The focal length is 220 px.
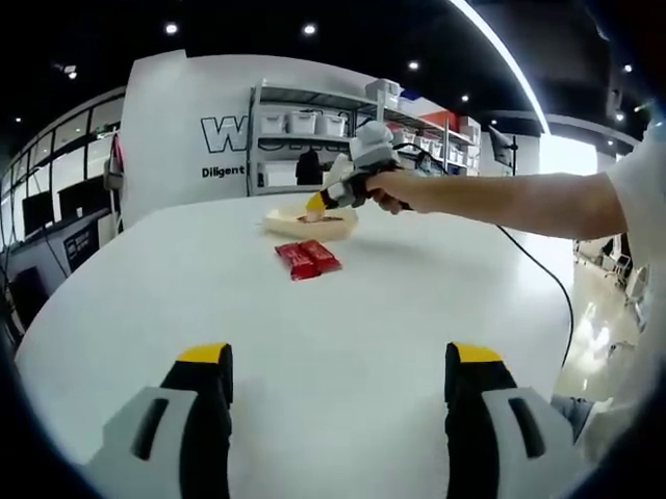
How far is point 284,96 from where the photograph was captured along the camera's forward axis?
6.138 feet

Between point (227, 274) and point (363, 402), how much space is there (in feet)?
0.808

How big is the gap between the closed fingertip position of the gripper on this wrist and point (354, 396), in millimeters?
51

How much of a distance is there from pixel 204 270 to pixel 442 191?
1.217ft

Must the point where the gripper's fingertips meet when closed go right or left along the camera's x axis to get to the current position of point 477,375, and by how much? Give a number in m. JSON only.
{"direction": "right", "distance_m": 0.063}

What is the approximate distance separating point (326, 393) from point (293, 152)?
2537mm

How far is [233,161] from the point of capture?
217.1cm

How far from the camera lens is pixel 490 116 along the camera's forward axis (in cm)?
318.7

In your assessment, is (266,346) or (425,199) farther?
(425,199)

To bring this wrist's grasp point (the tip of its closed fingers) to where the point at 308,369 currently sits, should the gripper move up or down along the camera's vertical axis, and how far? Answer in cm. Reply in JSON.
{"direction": "down", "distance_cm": 3.9}

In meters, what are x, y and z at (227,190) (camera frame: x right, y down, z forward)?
(-1.254, -0.690, 2.235)

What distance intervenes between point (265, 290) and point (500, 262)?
1.387 feet

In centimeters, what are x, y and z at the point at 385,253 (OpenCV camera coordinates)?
(8.6, 0.4, 38.0)

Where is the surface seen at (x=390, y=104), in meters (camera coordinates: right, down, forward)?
(0.688, -1.862, 2.282)

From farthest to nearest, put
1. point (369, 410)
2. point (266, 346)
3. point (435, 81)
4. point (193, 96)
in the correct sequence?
point (435, 81) > point (193, 96) > point (266, 346) > point (369, 410)

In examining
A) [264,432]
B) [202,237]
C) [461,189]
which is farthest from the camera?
[202,237]

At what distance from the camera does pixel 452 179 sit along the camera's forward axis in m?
0.276

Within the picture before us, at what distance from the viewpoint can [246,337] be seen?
17.5 cm

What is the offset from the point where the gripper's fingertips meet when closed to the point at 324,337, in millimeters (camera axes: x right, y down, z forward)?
(-8, 26, 59)

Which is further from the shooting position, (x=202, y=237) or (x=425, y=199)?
(x=202, y=237)

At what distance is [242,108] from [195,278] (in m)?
2.568

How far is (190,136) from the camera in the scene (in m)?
1.837

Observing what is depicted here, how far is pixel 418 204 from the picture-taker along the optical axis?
0.309 metres

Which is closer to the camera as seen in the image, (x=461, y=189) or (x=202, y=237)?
(x=461, y=189)

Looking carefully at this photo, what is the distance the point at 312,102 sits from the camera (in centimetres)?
209.6

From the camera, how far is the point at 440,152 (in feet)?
9.956

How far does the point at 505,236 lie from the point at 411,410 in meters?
0.670
